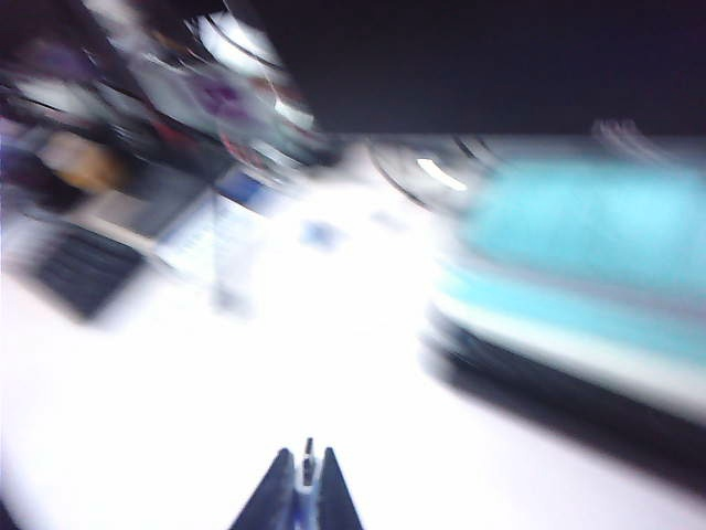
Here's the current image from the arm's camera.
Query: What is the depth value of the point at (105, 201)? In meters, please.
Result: Approx. 0.987 m.
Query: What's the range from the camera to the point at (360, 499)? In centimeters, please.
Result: Approx. 40.2 cm.
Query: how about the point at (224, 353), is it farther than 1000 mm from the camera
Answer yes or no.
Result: No.
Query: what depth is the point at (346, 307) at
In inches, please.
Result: Approx. 21.6 in.
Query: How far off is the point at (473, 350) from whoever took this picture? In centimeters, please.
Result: Approx. 39.8 cm.
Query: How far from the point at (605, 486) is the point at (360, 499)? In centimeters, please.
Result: Approx. 18.0 cm.
